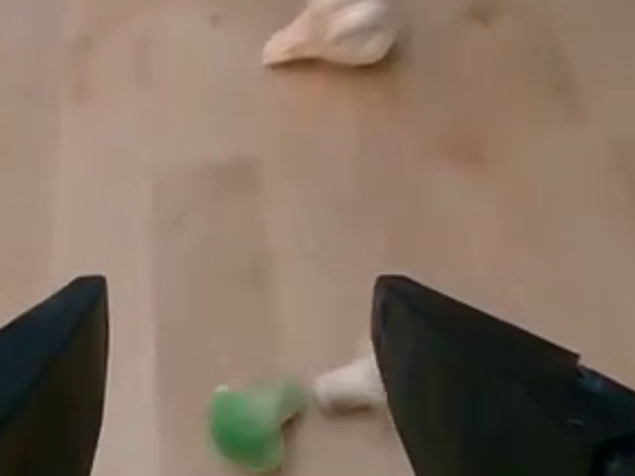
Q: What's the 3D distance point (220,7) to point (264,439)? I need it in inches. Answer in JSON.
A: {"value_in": 9.3}
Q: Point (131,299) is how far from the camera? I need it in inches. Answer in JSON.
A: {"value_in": 11.1}
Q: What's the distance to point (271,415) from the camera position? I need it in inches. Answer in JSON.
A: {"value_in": 9.2}
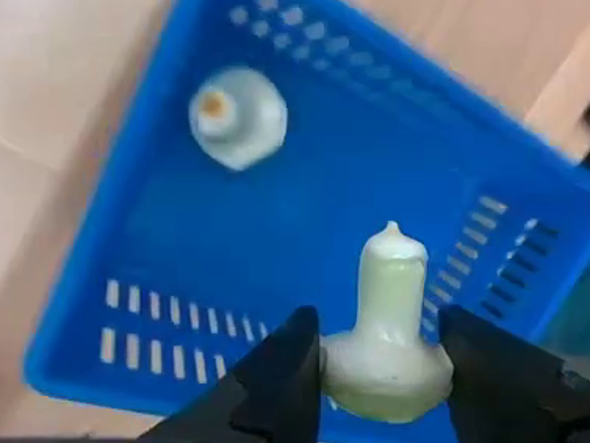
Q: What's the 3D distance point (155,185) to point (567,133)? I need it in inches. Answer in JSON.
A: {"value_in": 7.0}
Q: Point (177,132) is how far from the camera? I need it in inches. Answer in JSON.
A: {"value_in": 6.5}
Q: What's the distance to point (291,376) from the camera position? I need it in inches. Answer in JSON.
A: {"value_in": 2.8}
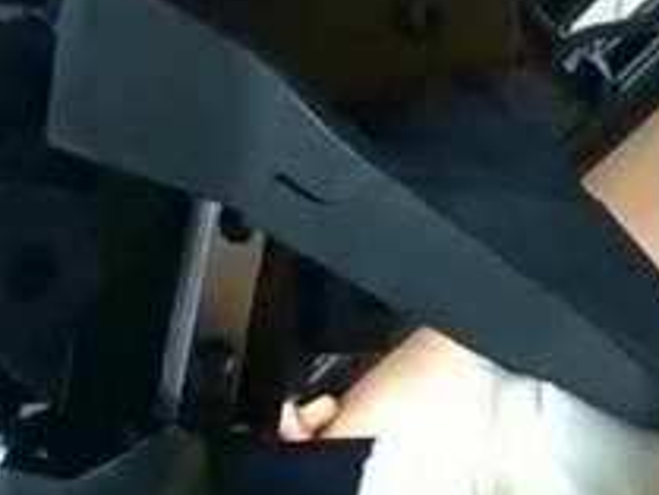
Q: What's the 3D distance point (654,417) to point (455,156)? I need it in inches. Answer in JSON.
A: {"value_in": 1.7}
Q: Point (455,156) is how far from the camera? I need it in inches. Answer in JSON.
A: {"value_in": 4.3}
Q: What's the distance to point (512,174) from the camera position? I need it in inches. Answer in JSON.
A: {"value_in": 4.3}
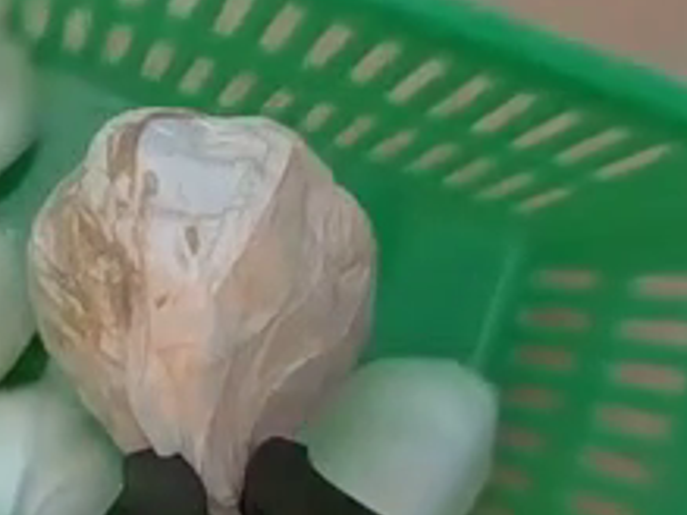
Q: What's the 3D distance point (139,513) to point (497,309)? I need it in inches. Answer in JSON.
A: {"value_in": 4.9}
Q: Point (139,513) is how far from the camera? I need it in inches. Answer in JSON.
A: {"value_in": 3.3}
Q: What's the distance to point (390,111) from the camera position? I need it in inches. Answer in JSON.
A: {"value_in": 6.4}
